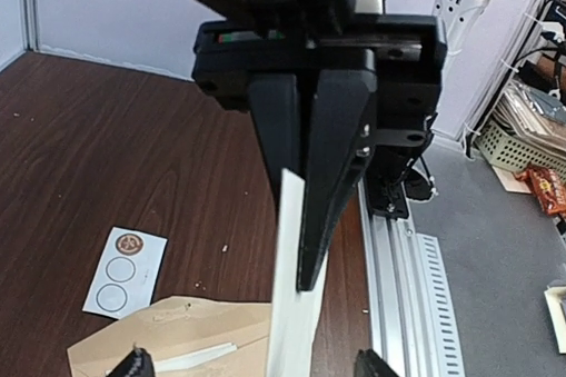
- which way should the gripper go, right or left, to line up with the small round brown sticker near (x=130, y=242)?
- left
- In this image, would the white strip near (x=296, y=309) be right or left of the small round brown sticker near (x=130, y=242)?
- right
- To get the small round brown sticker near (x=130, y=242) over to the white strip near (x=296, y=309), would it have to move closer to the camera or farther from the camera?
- closer
